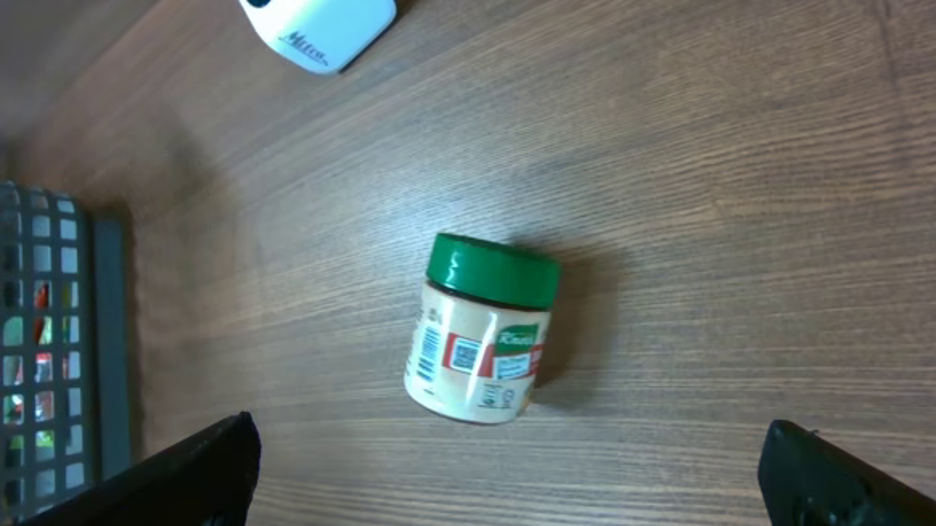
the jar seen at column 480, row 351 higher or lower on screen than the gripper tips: Higher
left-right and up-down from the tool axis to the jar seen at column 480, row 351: Left 14 mm and down 70 mm
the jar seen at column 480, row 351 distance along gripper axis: 128 mm
